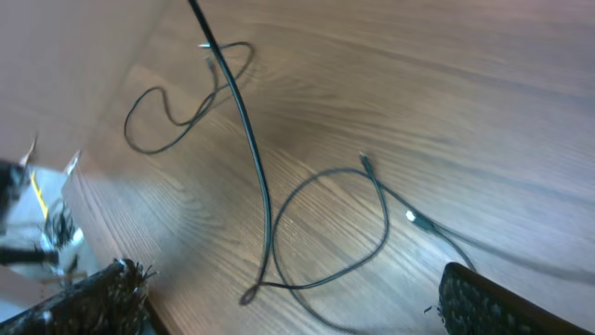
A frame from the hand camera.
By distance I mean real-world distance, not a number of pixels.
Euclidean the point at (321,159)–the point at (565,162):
28.6 centimeters.
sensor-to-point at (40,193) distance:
297.5 centimeters.
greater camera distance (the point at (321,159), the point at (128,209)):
The point at (128,209).
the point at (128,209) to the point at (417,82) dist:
63.8 centimeters.
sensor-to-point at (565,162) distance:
31.4 centimeters.
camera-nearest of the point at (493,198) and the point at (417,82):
The point at (493,198).
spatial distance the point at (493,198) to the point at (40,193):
382.4 centimeters.
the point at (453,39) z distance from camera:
41.2 centimeters.
